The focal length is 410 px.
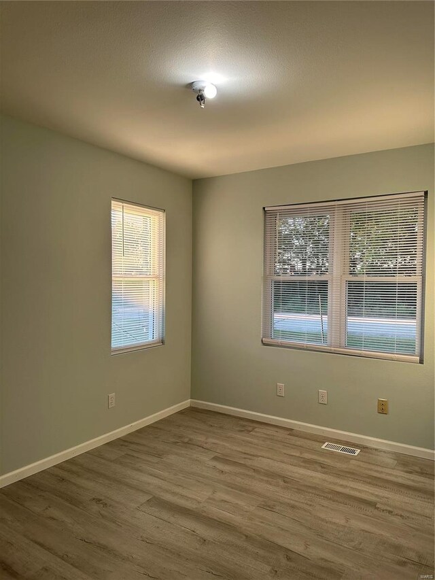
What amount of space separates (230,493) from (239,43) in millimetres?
2646

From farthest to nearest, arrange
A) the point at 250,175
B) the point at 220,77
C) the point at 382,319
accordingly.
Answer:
the point at 250,175, the point at 382,319, the point at 220,77

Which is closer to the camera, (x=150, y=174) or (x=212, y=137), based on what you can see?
(x=212, y=137)

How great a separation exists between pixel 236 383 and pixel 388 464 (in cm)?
163

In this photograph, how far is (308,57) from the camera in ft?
6.69

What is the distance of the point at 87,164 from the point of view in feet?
11.1

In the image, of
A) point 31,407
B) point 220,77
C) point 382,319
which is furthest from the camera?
point 382,319

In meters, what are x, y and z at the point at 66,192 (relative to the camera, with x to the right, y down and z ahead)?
(-1.17, -0.76, 3.22)

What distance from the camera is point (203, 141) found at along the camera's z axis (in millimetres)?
3293

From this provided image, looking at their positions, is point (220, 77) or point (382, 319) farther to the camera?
point (382, 319)

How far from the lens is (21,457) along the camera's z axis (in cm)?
293

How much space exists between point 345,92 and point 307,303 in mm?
1996

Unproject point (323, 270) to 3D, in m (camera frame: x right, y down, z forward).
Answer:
(0.98, -0.18, 3.85)

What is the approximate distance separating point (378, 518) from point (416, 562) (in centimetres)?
40

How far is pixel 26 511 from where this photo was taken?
252cm

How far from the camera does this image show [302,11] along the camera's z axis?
1.69 m

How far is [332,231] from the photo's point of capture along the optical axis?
3797 millimetres

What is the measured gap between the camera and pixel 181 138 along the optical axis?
127 inches

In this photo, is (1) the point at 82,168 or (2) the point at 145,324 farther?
(2) the point at 145,324

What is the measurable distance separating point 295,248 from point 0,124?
2.62 m

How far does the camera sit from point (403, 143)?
3311mm

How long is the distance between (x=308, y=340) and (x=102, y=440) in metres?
2.07

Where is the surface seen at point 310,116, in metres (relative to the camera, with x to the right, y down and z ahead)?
(0.63, -1.17, 2.79)
